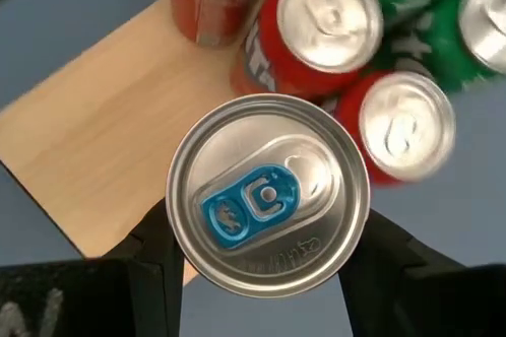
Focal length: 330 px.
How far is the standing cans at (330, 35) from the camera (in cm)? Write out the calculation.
Real span ≈ 6.8 cm
Edge pixels: (250, 29), (380, 39)
Apparent span = √((380 - 250)² + (39 - 29)²) = 130 px
Depth = focal length × real span / apparent span = 330 × 6.8 / 130 = 17.3 cm
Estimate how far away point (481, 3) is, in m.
0.179
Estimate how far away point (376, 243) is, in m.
0.077
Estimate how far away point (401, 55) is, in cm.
20.9
